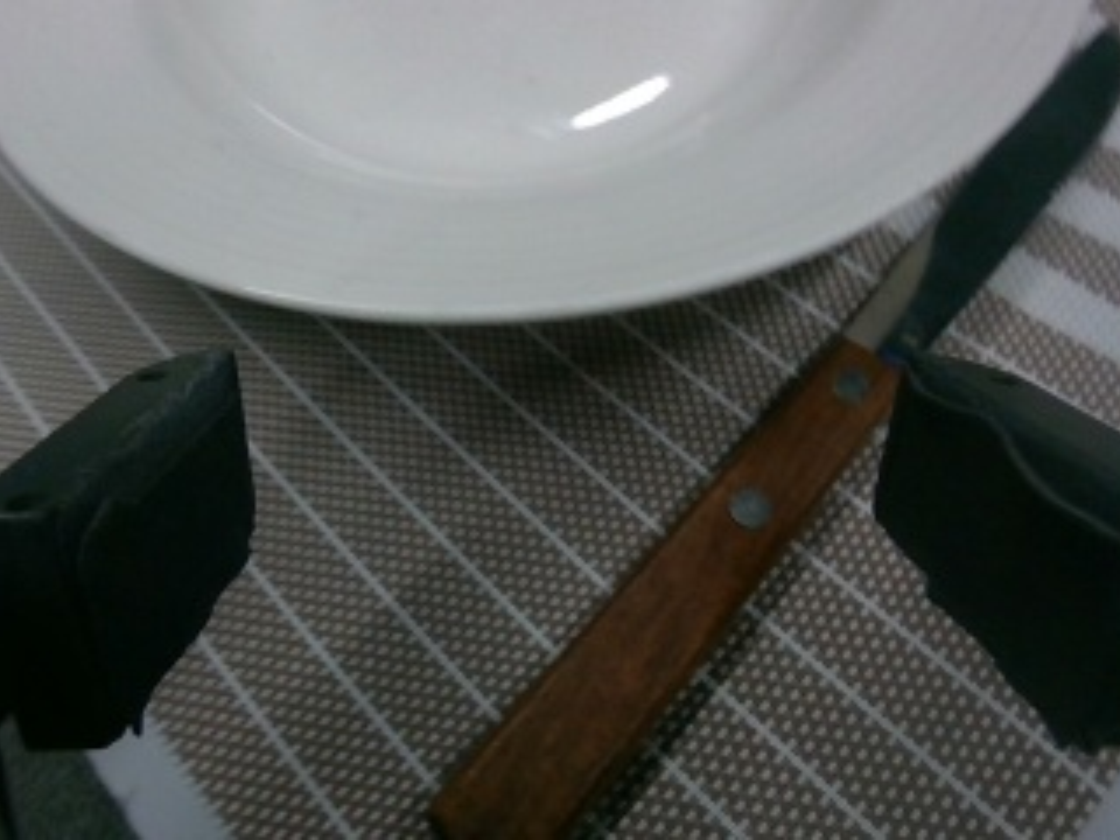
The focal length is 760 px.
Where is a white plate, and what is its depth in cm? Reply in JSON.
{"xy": [372, 159], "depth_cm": 15.8}
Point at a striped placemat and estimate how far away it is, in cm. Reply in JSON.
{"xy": [481, 460], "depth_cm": 13.4}
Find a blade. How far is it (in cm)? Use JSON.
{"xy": [950, 260], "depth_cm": 14.0}
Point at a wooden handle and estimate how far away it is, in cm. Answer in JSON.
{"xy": [558, 750], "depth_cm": 10.2}
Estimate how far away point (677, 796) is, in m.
0.107
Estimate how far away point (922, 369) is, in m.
0.088
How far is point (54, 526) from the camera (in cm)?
6.2
